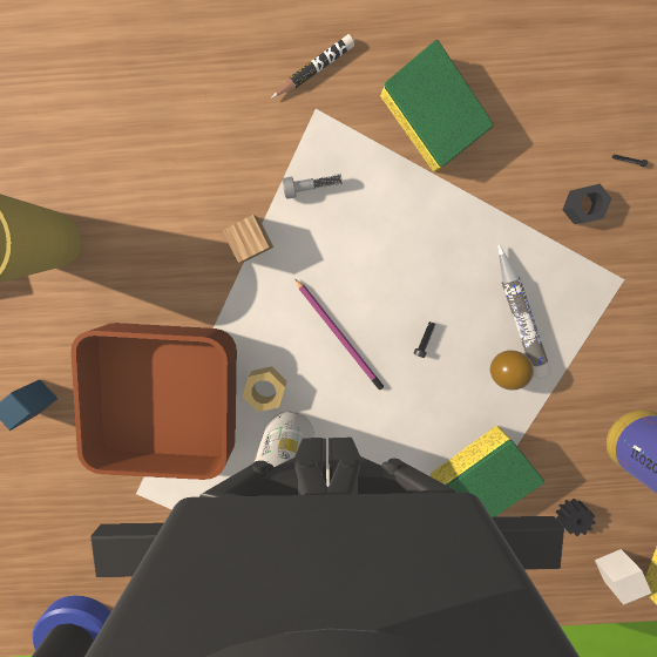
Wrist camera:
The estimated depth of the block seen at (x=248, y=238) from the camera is 37 centimetres.
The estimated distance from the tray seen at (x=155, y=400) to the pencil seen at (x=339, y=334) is 21 centimetres.
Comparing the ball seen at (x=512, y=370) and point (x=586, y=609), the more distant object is point (x=586, y=609).
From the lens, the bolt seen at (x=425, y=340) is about 42 centimetres away.
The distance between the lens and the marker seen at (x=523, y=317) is 40 centimetres.
